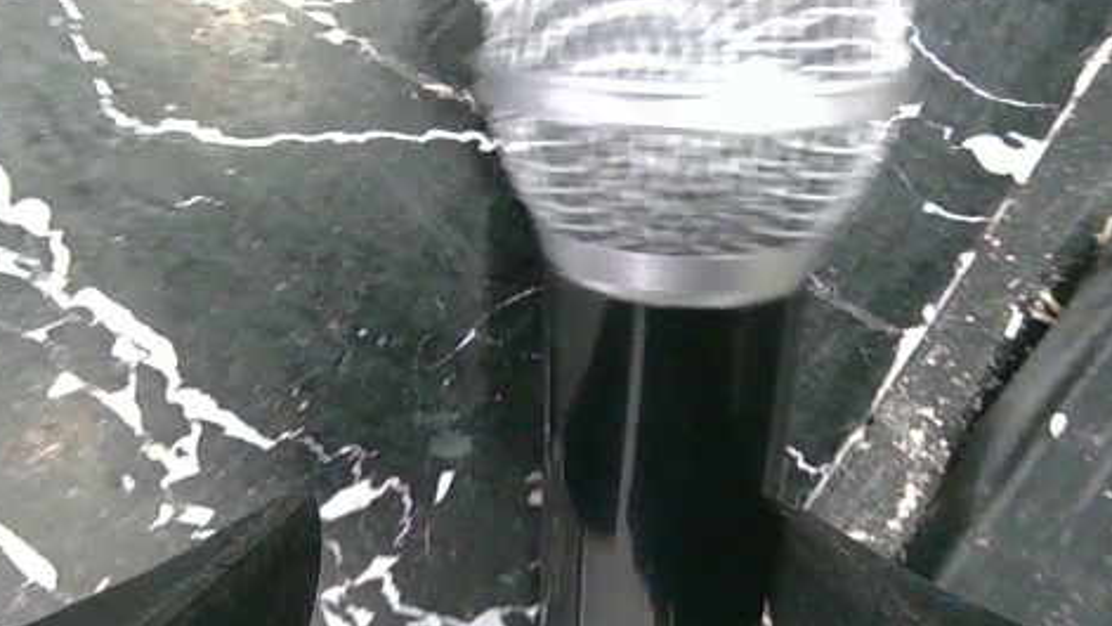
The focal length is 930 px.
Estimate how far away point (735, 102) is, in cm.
10.4
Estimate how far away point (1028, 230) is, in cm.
16.0
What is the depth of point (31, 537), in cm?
15.4
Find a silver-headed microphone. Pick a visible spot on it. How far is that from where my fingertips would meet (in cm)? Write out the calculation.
Where the fingertips would meet: at (539, 524), depth ≈ 14.9 cm
Silver-headed microphone: at (697, 50), depth ≈ 10.3 cm
Forward = object depth − fingertip depth = 10.3 − 14.9 = -4.6 cm
Right of the fingertips ≈ 1.8 cm
Down from the fingertips ≈ -5.8 cm
Total distance = √(forward² + right² + down²) = √((-4.6)² + 1.8² + (-5.8)²) = 7.6 cm
